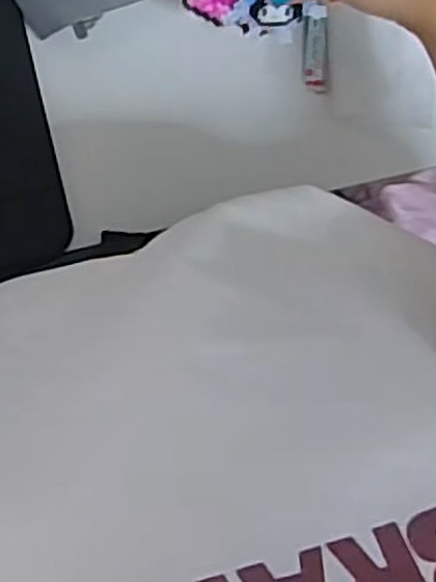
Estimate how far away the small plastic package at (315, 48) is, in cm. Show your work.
Endpoints: (315, 2), (315, 92)
Real size ≈ 6.9 cm
Size in the image = 92 − 2 = 90 px
Focal length ≈ 780 px
Distance from the camera = focal length × real size / size in the image = 780 × 6.9 / 90 = 59.8 cm
